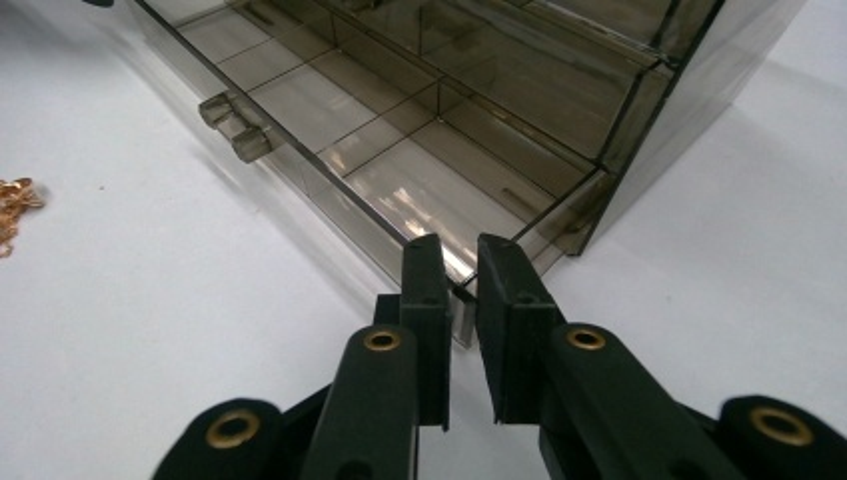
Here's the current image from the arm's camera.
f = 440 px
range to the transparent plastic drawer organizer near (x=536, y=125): 130 mm.
